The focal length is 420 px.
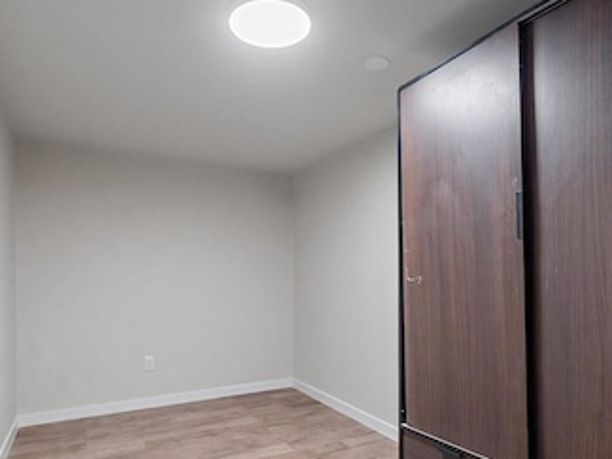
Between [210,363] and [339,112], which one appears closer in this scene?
[339,112]

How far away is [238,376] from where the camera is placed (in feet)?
13.6

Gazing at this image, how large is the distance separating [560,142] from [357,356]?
8.05ft

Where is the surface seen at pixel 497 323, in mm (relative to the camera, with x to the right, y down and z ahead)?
(725, 370, 1513)

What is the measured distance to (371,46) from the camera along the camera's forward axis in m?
2.13

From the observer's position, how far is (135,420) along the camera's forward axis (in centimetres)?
338

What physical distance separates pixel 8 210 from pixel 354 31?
2.73m

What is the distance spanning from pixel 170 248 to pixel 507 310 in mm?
3221

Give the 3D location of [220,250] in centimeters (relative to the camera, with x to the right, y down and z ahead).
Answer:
(-85, 26, 421)

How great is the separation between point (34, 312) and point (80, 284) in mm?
401

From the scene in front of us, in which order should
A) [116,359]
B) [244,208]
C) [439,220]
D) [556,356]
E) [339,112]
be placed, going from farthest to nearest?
[244,208], [116,359], [339,112], [439,220], [556,356]

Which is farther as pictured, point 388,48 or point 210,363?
point 210,363

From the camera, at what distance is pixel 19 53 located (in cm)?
220

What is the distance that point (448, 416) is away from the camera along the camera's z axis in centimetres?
167

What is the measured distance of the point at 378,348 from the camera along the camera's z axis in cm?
316

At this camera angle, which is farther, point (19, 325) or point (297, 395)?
point (297, 395)

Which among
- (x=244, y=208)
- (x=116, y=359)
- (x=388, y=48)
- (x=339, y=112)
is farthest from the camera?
(x=244, y=208)

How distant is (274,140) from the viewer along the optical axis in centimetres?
349

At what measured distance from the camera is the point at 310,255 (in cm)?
420

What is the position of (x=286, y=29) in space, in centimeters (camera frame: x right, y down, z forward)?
(-8, -82, 192)

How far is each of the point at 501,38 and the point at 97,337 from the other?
3637 millimetres

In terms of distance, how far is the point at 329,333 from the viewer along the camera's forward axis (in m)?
3.81

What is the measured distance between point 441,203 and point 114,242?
302 centimetres
